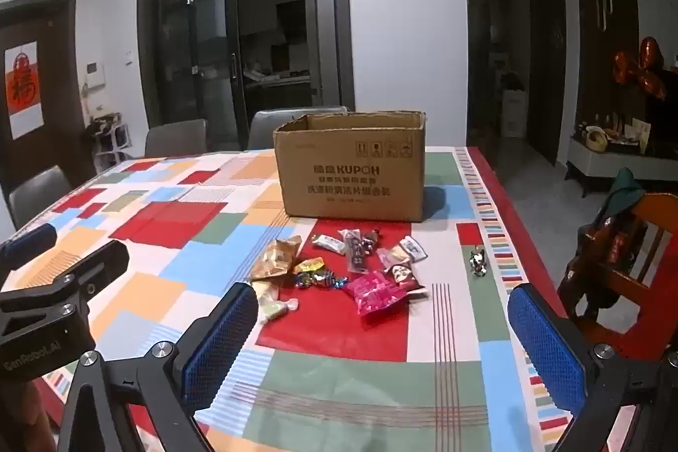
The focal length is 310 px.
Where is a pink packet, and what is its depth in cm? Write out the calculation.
Pixel: (374, 293)
Edge pixels: (355, 302), (393, 281)
Size in pixels = sqrt((393 - 355)^2 + (302 - 281)^2) = 43 px
True size ≈ 4.6 cm
Distance from the camera = focal length * true size / size in pixels = 310 * 4.6 / 43 = 33.2 cm
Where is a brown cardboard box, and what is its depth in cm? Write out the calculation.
Pixel: (343, 166)
Edge pixels: (277, 166), (424, 166)
Size in pixels = 424 - 277 = 147 px
True size ≈ 22.9 cm
Distance from the camera = focal length * true size / size in pixels = 310 * 22.9 / 147 = 48.3 cm
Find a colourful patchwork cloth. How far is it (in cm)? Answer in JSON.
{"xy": [429, 399], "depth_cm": 21.7}
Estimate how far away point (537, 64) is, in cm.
286.8
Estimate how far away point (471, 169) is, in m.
0.685
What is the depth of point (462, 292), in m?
0.335
